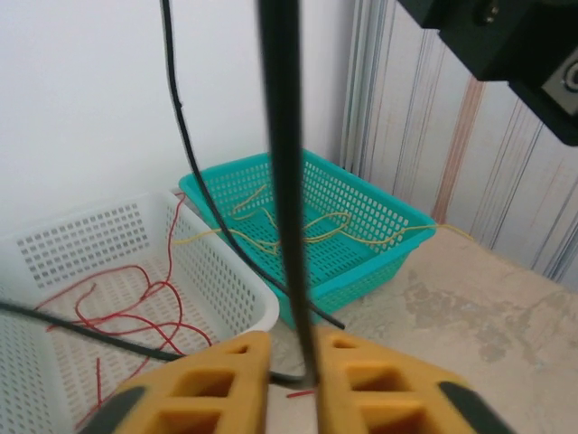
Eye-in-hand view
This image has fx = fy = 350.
the depth at the surface at (230, 149)? Give it in centimetres. No need to be exact. Write numbers in words. Seventy-three centimetres
Checking: how far is the surface at (348, 157) from my camera right now? Give it in centimetres. No need to be exact. Write numbers in words. Eighty-nine centimetres
Out of the surface at (368, 150) and the surface at (559, 177), which is closer in? The surface at (559, 177)
Could you work out the distance between the surface at (104, 183) and the surface at (368, 150)? Give it in centimetres. No need to be exact. Write numbers in words. Fifty-seven centimetres
How far is the surface at (461, 98) from where the picture was taken? Give it in centimetres. No need to be exact. Write numbers in words. Sixty-four centimetres
In the actual world, the surface at (348, 157) is how far from the surface at (461, 98)? Give it in centimetres. No need to be exact. Write numbers in words. Thirty-one centimetres
how far is the surface at (260, 207) from the surface at (230, 149) in real life
Give it in centimetres. No need to be exact. Write numbers in words. Fourteen centimetres
Compare the surface at (104, 183) with the surface at (260, 207): which one is closer to the camera? The surface at (104, 183)
